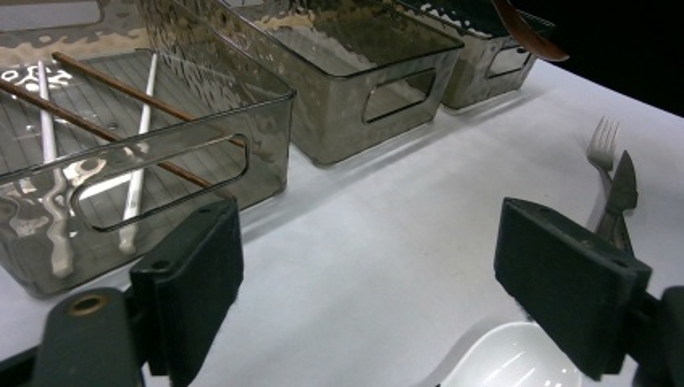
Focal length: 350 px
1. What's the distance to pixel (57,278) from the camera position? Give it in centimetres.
16.5 cm.
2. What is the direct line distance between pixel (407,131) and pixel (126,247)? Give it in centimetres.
Just about 24.4 cm.
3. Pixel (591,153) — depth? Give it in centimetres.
Approximately 34.1 cm.
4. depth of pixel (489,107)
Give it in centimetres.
The depth is 39.0 cm.
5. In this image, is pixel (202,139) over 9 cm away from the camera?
yep
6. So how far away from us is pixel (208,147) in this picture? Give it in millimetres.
That's 267 mm.
